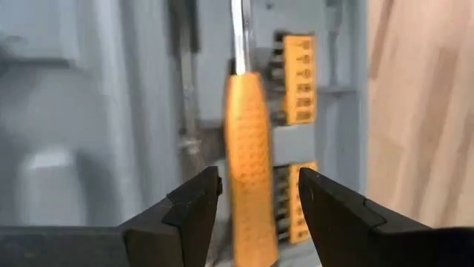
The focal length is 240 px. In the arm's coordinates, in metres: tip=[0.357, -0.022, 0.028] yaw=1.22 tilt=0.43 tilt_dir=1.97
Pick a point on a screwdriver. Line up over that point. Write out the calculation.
Screwdriver: pixel (247, 123)
Going straight down, the gripper lands at: (255, 174)
Error right in the image ≈ -0.003 m
Error up in the image ≈ 0.025 m
Image right, in the arm's axes = (cos(yaw), sin(yaw)) = (cos(1.22), sin(1.22)) = (0.344, 0.939)
Image up, in the arm's axes = (-sin(yaw), cos(yaw)) = (-0.939, 0.344)
Move = error right × image right + error up × image up = -0.003 × (0.344, 0.939) + 0.025 × (-0.939, 0.344) = (-0.025, 0.006) m
New position = tip + move = (0.357, -0.022) + (-0.025, 0.006) = (0.332, -0.016) m
Distance to move = √((-0.025)² + 0.006²) = 0.026 m
Lined up before moving (within 0.02 m)? 0.026 ≥ 0.02, so no
